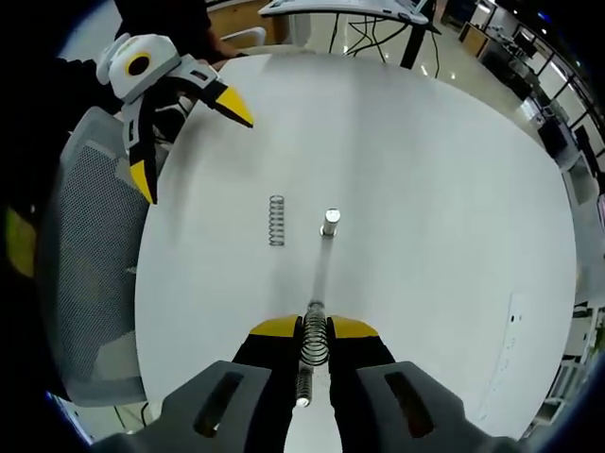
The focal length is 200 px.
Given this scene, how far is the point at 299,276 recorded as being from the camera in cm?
19.9

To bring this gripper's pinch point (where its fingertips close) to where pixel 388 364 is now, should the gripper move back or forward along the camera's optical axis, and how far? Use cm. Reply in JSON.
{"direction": "back", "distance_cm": 7.0}

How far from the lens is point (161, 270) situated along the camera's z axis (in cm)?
20.1

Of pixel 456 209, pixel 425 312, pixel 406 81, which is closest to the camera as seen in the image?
pixel 425 312

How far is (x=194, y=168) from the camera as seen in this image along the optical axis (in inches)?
9.17

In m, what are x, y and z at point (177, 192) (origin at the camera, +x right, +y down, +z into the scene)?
(-0.180, -0.050, 0.225)

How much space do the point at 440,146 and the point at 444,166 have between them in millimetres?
36

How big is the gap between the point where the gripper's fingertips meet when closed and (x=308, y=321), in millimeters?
8

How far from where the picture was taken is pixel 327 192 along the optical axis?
0.720ft

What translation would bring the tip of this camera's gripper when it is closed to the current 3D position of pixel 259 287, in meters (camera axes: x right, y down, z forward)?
(-0.056, -0.002, 0.071)

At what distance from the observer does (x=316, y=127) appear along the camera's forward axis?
242mm

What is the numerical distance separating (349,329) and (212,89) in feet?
0.743

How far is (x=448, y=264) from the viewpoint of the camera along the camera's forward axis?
19.7 cm

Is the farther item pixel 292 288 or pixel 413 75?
pixel 413 75

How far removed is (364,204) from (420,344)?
0.586 ft

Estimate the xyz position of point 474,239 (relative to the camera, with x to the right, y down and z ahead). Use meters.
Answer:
(0.222, 0.013, 0.203)

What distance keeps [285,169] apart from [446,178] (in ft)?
0.716

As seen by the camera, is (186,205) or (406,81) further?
(406,81)

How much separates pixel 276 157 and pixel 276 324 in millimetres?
196

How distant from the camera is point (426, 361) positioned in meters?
0.170

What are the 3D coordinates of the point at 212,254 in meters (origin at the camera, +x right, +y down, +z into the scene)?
(-0.110, 0.028, 0.205)

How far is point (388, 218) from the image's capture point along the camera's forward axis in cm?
21.1

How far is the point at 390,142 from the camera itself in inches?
9.27

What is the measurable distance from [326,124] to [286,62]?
201 mm

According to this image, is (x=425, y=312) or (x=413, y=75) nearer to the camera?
(x=425, y=312)

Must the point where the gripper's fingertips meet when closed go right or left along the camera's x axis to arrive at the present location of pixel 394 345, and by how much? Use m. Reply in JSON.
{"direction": "right", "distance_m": 0.089}

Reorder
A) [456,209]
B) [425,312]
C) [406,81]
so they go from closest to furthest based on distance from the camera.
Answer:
1. [425,312]
2. [456,209]
3. [406,81]
